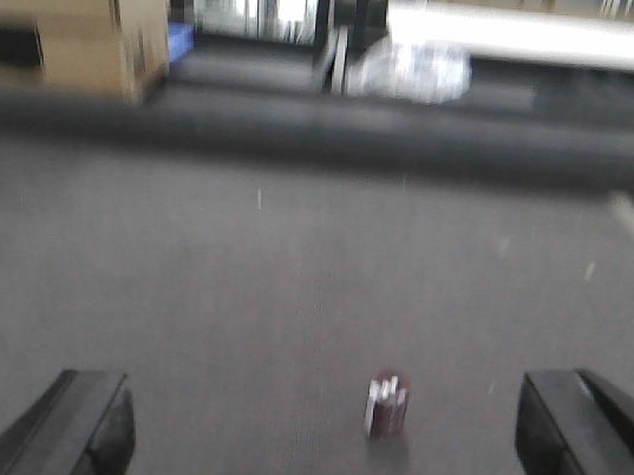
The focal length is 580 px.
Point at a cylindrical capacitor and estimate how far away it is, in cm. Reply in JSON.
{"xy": [389, 385], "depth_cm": 45.8}
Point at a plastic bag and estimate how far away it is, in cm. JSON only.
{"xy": [425, 72], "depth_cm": 149.9}
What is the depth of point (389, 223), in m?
0.732
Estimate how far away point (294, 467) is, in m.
0.425
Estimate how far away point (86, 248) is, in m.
0.627
